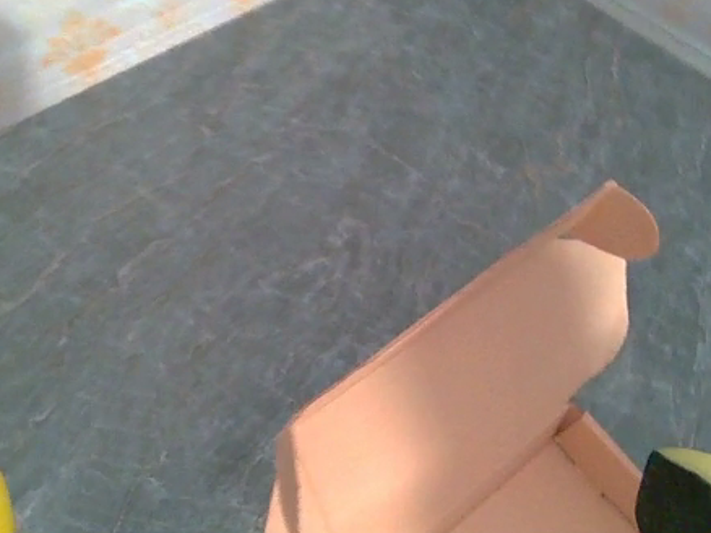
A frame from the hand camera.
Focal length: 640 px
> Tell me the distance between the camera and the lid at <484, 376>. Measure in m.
0.269m.
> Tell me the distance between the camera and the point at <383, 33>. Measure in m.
0.525m.
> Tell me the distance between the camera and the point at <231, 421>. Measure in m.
0.342m.
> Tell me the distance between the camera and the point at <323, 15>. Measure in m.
0.529m.
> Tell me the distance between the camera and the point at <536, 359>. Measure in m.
0.288m.
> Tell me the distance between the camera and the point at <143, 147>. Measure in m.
0.433m.
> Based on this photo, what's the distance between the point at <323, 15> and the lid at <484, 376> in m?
0.373m.
